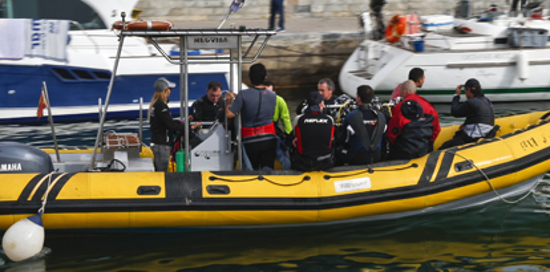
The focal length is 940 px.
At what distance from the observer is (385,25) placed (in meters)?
19.4

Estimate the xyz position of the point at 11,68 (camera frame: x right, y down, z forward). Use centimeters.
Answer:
(-419, -107, 1520)

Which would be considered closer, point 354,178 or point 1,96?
point 354,178

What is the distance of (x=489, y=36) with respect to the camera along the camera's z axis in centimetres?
1655

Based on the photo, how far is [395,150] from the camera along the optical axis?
9.52 meters

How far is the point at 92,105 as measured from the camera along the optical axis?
1582 centimetres

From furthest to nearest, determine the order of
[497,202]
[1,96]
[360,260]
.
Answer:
[1,96]
[497,202]
[360,260]

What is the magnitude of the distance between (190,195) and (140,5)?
523 inches

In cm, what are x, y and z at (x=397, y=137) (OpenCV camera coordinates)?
(125, 1, 950)

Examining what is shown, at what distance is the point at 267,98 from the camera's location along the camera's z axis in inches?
358

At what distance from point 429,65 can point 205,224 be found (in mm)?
8320

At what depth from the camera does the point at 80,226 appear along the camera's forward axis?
8714 mm

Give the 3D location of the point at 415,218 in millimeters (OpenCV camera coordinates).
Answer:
(1408, 827, 9321)

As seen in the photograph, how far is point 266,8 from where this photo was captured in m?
21.6

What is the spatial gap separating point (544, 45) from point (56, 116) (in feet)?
27.9

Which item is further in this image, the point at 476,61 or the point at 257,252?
the point at 476,61

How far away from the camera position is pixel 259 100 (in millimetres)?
9044

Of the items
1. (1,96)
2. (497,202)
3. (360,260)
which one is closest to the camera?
(360,260)

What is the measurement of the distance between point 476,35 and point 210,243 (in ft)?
30.7

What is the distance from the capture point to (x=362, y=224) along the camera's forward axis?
9.20 metres

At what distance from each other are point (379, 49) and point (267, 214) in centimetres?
869

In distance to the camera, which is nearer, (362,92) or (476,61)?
(362,92)

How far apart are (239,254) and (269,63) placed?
10.3m
